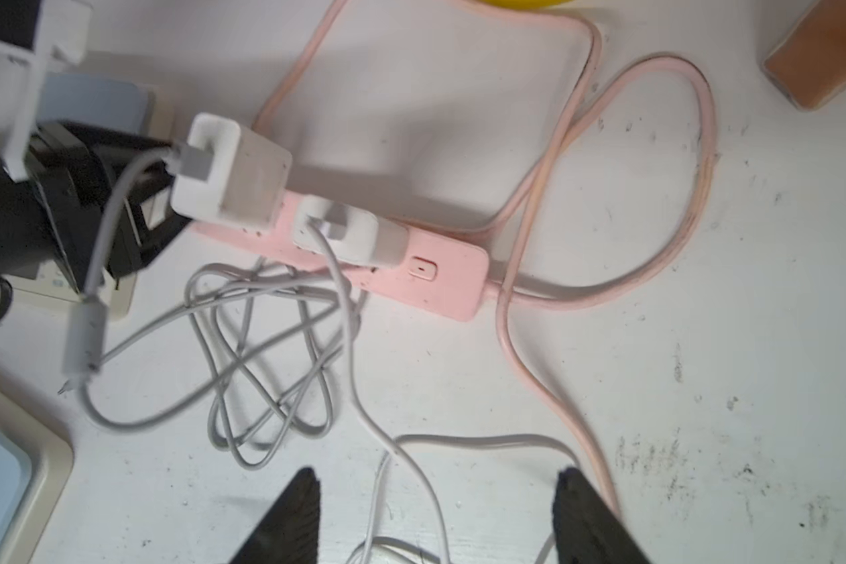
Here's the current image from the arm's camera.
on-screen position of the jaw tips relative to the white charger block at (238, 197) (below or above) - below
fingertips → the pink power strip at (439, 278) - 186 millimetres
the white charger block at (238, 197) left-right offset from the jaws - 110 millimetres to the left
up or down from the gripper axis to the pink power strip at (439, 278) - down
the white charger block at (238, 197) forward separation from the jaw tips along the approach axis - 166 millimetres
